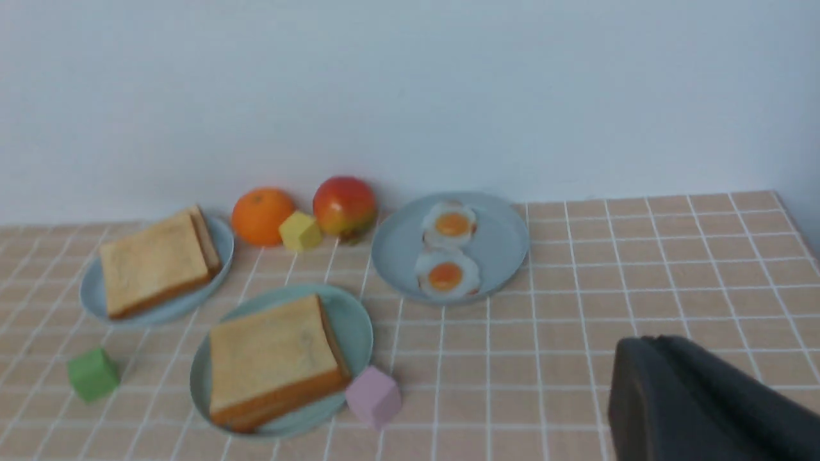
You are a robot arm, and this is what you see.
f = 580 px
Prompt: From this view, does the orange at <263, 209> appear wider than 3.9 cm?
Response: yes

Prompt: On the screen, to get to the plate at <346, 311>, which vertical direction does the orange at <263, 209> need to take?
Response: down

